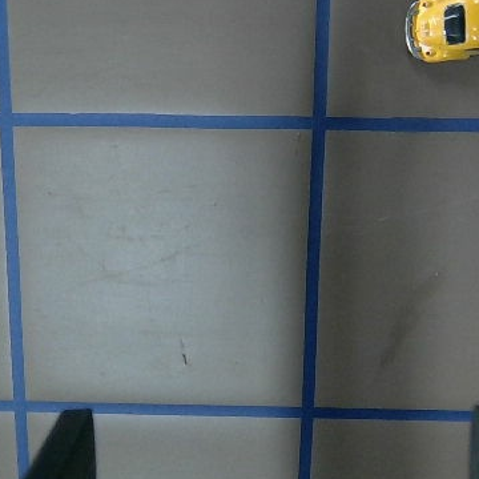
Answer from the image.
horizontal and vertical TCP correction for the car @ (453, 25):
Right by 0.127 m; up by 0.143 m
gripper advance needed to reach the car @ (453, 25):
0.256 m
